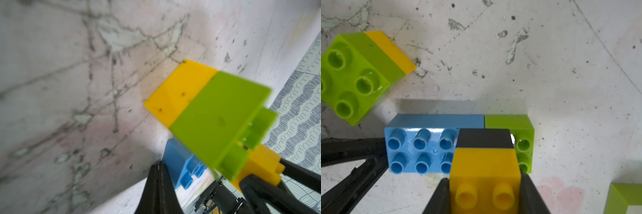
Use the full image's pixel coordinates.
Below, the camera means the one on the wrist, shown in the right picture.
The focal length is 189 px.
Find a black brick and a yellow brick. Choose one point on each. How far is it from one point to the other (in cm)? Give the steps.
Black brick: pixel (484, 138), depth ≈ 10.5 cm
Yellow brick: pixel (486, 167), depth ≈ 8.6 cm
Offset across the image ≈ 0.7 cm
Depth offset = 10.5 - 8.6 = 1.9 cm
Straight-line distance = sqrt(offset across the image^2 + depth offset^2) = sqrt(0.7^2 + 1.9^2) = 2.0 cm
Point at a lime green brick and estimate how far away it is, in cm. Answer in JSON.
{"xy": [523, 136], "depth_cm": 12.0}
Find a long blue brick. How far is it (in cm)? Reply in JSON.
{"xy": [424, 145], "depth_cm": 12.1}
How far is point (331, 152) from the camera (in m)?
0.10
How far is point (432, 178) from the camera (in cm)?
15.2
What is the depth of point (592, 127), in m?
0.14
